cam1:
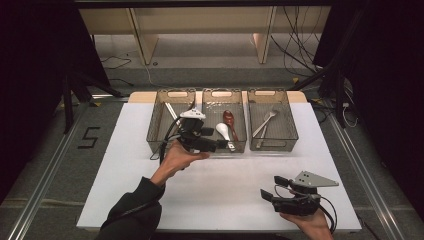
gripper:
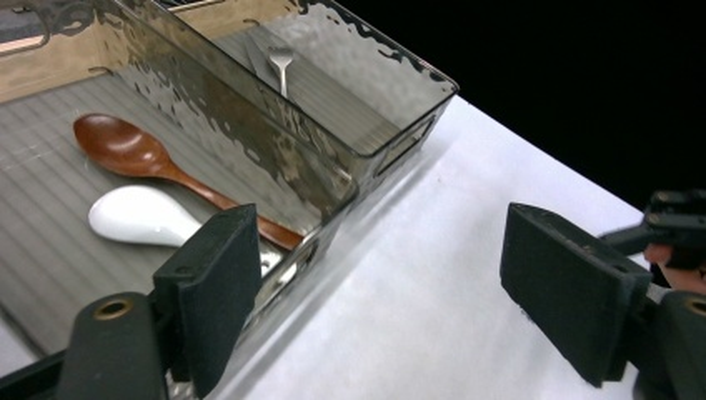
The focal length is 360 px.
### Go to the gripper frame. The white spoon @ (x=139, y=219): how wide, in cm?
3.7

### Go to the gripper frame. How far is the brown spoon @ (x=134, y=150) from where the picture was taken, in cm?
24.9

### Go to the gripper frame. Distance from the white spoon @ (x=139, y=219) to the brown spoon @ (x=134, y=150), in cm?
5.6

